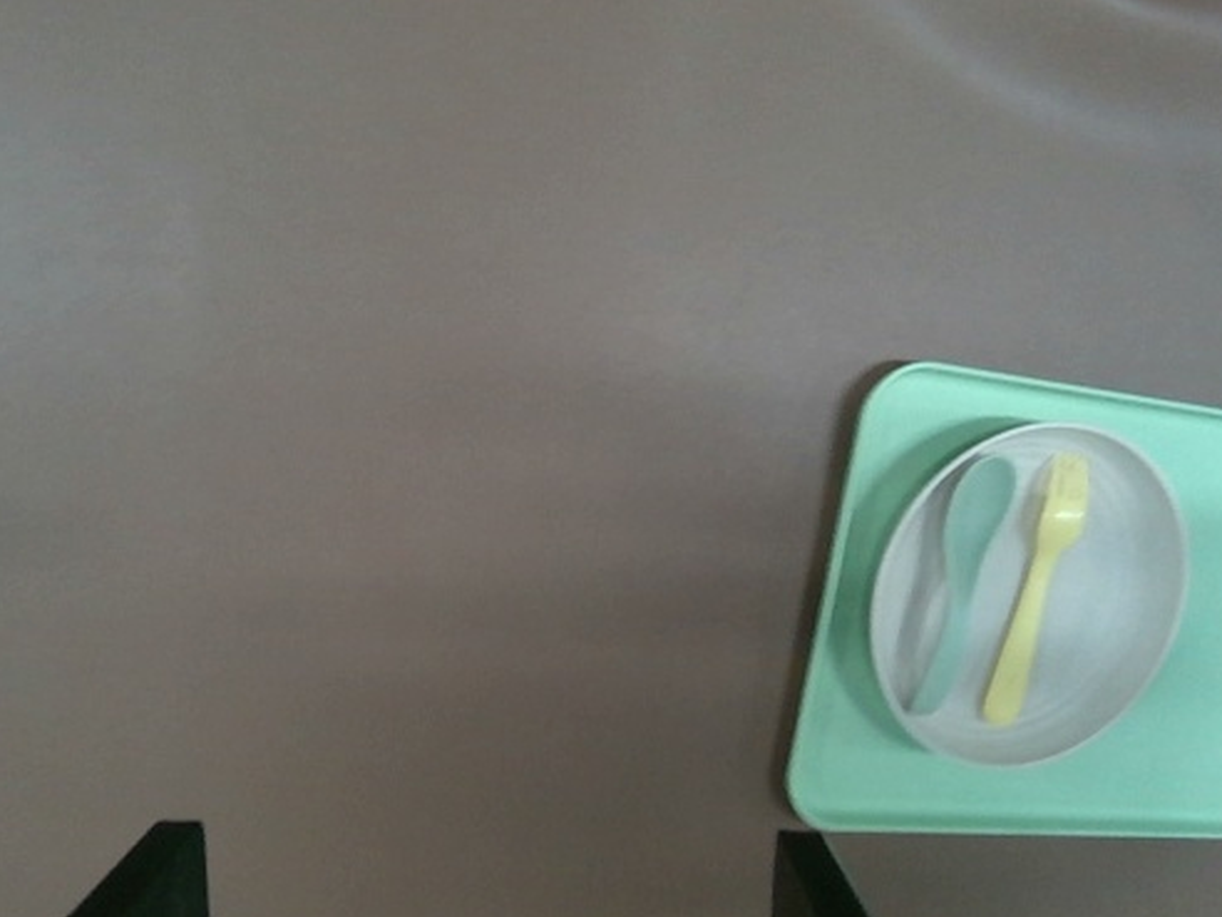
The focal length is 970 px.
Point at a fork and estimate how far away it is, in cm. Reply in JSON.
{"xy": [1036, 592], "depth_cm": 53.2}
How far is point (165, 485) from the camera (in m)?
0.44
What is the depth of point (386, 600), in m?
0.48
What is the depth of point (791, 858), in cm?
14.0
